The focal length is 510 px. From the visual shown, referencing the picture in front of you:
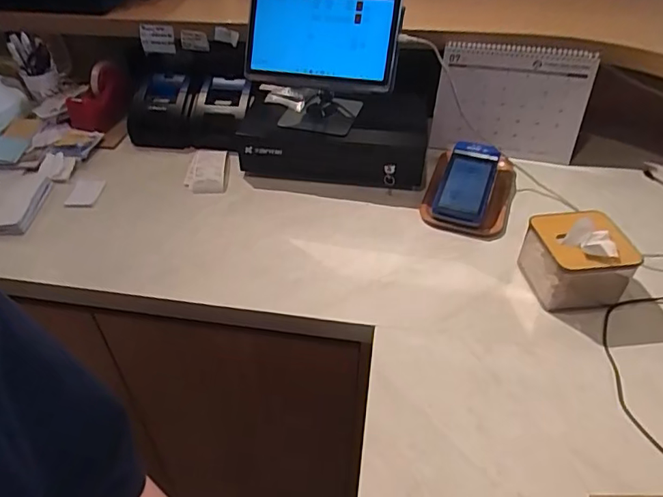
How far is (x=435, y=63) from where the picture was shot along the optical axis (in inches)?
36.40

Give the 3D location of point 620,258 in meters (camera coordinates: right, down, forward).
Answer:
(0.365, 0.013, 0.671)

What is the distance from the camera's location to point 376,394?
62.0 cm

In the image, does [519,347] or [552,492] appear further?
[519,347]

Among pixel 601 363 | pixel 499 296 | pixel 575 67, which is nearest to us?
pixel 601 363

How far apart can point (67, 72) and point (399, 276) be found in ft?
3.488

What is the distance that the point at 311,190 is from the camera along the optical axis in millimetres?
947

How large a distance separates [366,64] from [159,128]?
1.435ft

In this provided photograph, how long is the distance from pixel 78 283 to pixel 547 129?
85.6 centimetres

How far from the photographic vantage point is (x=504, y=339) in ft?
2.225

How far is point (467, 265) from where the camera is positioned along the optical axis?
0.787 meters

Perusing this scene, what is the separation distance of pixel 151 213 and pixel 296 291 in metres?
0.339

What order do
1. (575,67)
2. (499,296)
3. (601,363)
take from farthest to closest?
1. (575,67)
2. (499,296)
3. (601,363)

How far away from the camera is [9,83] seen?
1.059 metres

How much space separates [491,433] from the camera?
0.587m

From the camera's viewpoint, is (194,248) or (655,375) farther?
(194,248)

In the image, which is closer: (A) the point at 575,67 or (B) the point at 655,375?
(B) the point at 655,375

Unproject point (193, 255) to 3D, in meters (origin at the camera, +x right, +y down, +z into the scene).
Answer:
(-0.217, 0.011, 0.784)

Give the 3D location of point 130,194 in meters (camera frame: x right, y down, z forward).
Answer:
(-0.378, -0.102, 0.930)

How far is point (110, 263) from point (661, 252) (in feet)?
2.746

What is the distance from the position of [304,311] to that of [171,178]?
43.2 centimetres

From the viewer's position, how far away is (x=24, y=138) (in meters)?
1.003

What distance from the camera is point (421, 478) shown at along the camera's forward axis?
55.3 cm
